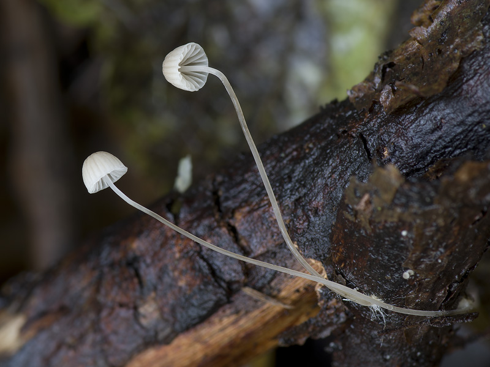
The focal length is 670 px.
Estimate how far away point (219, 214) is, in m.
0.086
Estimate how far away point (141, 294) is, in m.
0.090
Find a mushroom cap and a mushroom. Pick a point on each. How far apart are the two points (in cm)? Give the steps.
Mushroom cap: pixel (185, 60), depth ≈ 8.6 cm
Mushroom: pixel (112, 170), depth ≈ 8.2 cm
Difference in the image plane ≈ 1.7 cm
Depth difference = 8.6 − 8.2 = 0.4 cm
Total distance = √(difference in the image plane² + depth difference²) = √(1.7² + 0.4²) = 1.7 cm
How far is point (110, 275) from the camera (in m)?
0.094
